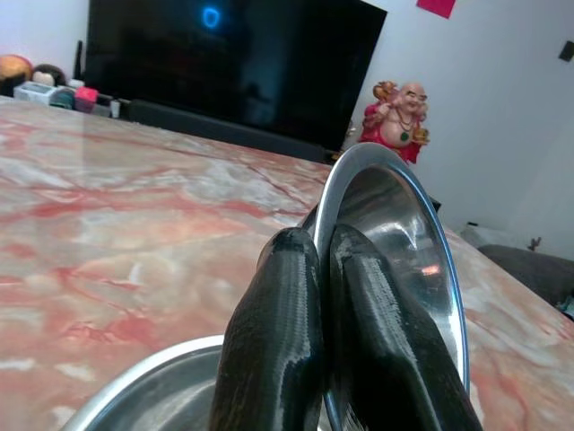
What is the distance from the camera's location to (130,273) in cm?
30.4

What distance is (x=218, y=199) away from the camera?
0.498 m

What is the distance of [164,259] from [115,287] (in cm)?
5.9

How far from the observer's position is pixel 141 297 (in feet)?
0.921

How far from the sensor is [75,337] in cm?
23.2

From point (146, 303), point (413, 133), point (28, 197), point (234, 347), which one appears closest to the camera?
point (234, 347)

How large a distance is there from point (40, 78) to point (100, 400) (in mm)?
1515

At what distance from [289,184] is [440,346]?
1.958 feet

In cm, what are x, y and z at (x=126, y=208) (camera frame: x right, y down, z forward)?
(-18.4, -0.6, 40.5)

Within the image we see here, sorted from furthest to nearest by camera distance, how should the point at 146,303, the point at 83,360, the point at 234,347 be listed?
1. the point at 146,303
2. the point at 83,360
3. the point at 234,347

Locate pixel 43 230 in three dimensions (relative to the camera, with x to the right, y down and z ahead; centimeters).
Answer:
(-22.4, 1.5, 32.6)

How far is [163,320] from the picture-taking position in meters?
0.267

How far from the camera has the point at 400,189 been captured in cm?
16.4

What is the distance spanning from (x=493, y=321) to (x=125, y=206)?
436 mm

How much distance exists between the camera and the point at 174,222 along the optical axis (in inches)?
16.00

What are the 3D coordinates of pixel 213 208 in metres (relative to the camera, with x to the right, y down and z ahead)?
(-0.100, -0.007, 0.469)

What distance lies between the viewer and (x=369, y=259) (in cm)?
7.5

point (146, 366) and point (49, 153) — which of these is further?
point (49, 153)

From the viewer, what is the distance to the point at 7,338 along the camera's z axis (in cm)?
21.8

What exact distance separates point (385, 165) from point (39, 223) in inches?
13.07

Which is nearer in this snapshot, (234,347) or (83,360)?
(234,347)

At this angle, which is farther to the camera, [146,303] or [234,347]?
[146,303]

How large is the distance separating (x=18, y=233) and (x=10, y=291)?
8.3 centimetres
